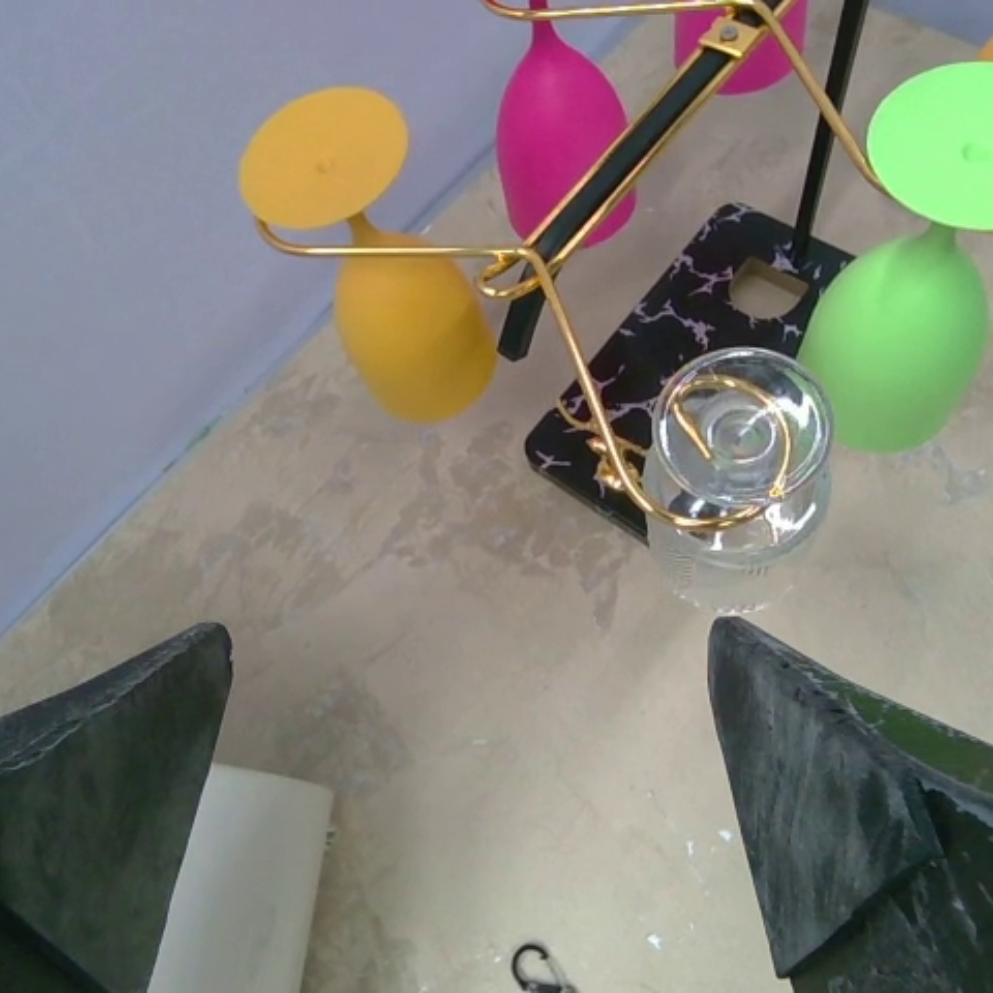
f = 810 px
Q: How much lateral travel brings the tool tip in line with the black carabiner seen at (530, 950)? Answer in a sentence.
A: The side offset from the fingertips to the black carabiner seen at (530, 950) works out to 2.0 centimetres right.
Q: What's the approach-axis offset to the black carabiner seen at (530, 950) from the fingertips? Answer in a sentence.
A: Ignoring sideways offset, the black carabiner seen at (530, 950) is ahead of the fingertips along the gripper's axis by 3.9 centimetres.
